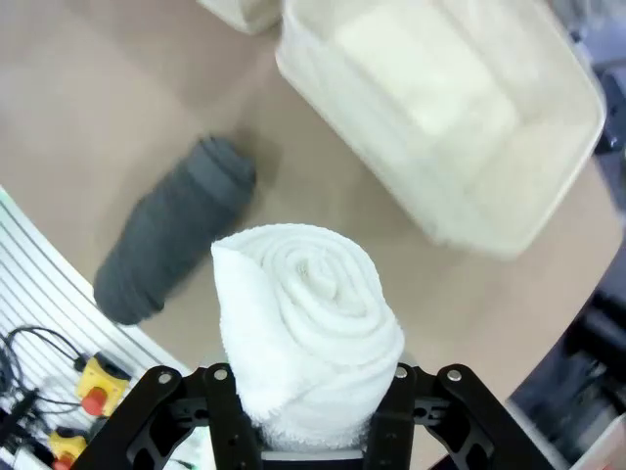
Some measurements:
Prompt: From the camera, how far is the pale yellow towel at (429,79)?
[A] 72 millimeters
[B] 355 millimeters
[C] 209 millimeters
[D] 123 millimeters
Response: [B]

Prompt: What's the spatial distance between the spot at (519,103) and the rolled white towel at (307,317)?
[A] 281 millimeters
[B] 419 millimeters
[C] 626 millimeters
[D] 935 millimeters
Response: [B]

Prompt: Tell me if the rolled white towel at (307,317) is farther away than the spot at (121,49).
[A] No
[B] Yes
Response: [A]

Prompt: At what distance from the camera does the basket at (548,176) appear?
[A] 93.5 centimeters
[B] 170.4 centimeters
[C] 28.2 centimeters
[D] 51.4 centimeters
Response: [C]

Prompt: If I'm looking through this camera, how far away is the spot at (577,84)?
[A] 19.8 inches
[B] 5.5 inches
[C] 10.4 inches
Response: [C]

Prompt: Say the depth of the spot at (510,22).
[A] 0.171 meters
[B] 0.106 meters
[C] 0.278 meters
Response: [C]

